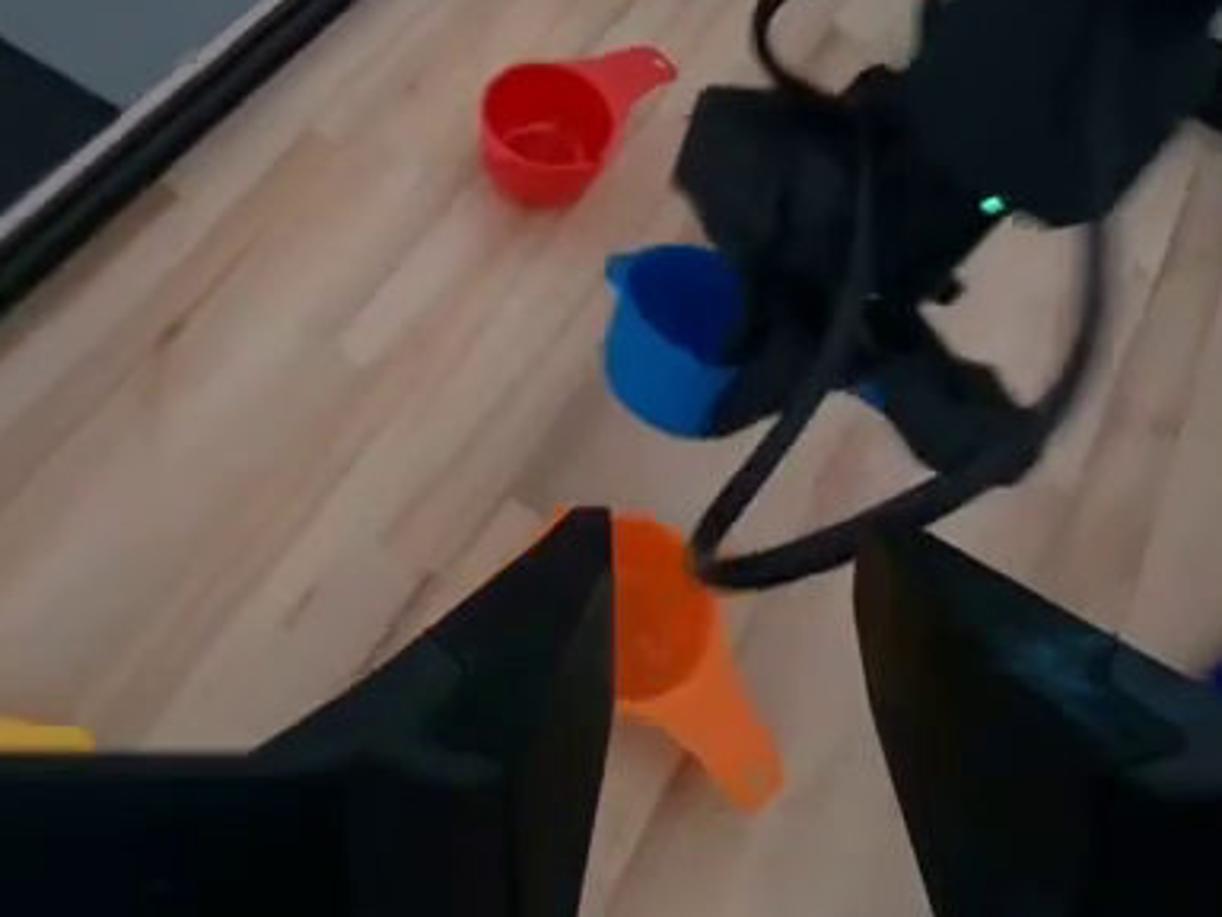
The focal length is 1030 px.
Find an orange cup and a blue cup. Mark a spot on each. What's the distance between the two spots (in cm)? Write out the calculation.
Orange cup: at (679, 695), depth ≈ 44.0 cm
Blue cup: at (673, 281), depth ≈ 42.3 cm
Offset in the image plane ≈ 17.5 cm
Depth offset = 44.0 - 42.3 = 1.7 cm
Straight-line distance = sqrt(offset in the image plane^2 + depth offset^2) = sqrt(17.5^2 + 1.7^2) = 17.6 cm
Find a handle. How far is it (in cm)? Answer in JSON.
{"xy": [631, 68], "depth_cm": 61.0}
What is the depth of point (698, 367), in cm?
39.6
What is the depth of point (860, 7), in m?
0.742
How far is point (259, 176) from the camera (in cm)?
56.4
